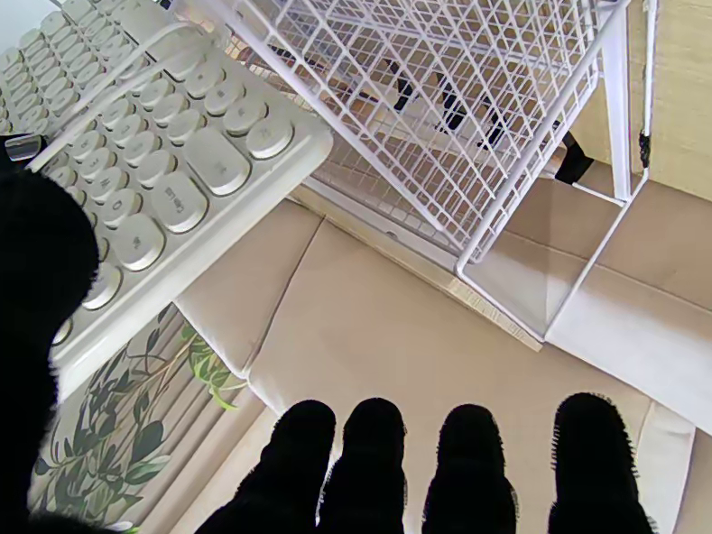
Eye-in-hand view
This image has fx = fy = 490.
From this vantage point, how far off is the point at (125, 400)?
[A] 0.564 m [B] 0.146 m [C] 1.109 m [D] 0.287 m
[A] 0.564 m
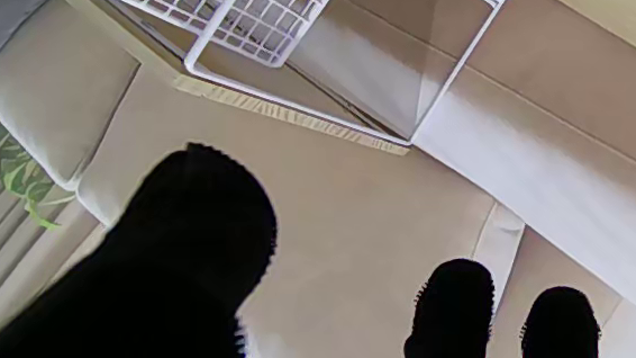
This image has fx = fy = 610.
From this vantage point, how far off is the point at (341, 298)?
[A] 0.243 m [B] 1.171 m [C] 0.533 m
[C] 0.533 m
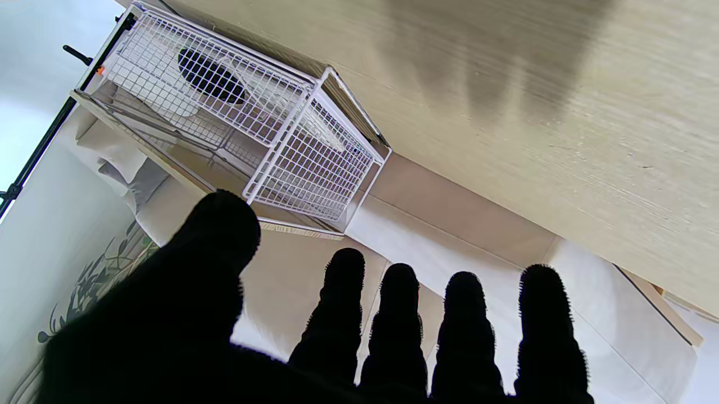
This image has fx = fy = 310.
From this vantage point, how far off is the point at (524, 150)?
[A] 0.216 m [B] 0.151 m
[A] 0.216 m
